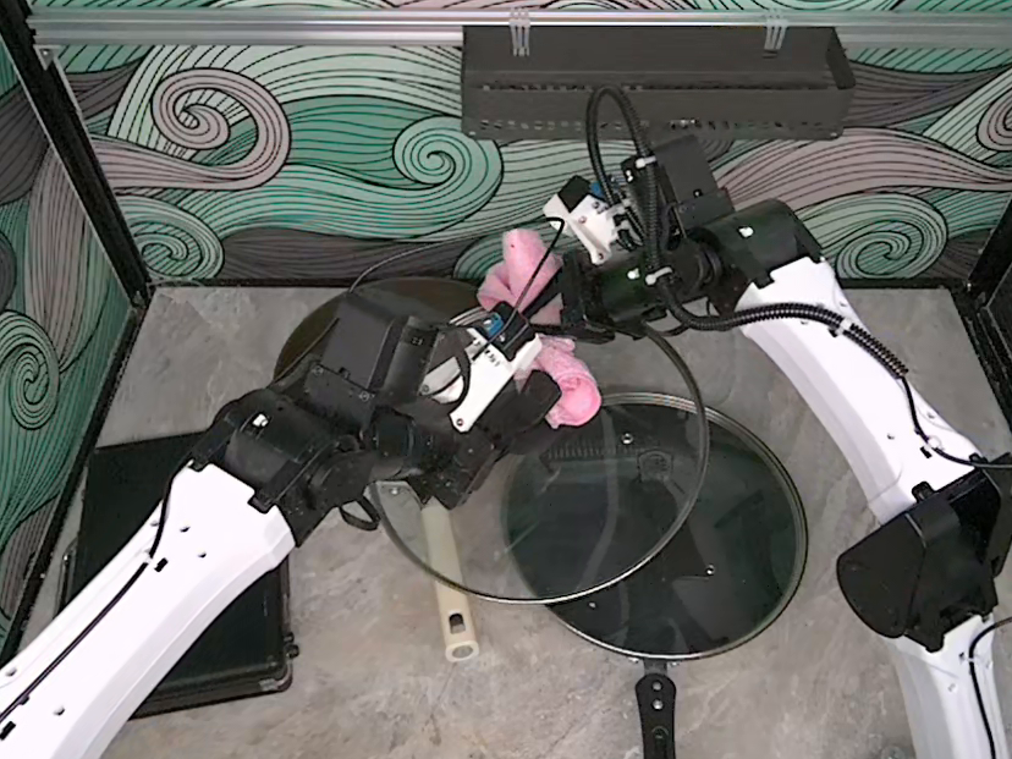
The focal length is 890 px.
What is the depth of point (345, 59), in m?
1.028
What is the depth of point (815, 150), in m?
1.116
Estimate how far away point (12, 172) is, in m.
0.990
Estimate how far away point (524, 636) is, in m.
0.918
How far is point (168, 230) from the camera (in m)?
1.215
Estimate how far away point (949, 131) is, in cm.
110.0
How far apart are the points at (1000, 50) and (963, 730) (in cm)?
76.7
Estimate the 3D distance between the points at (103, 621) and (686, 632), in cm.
66.2
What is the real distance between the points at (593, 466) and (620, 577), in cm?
33.2
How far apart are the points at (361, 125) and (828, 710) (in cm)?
83.1
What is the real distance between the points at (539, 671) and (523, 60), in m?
0.638
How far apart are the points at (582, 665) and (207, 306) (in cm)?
69.8
